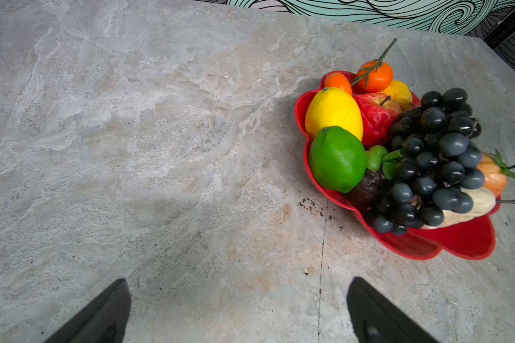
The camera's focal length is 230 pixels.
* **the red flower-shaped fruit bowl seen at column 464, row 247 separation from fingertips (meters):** 0.27
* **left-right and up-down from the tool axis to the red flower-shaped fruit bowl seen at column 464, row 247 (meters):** 0.23 to the right, 0.09 down
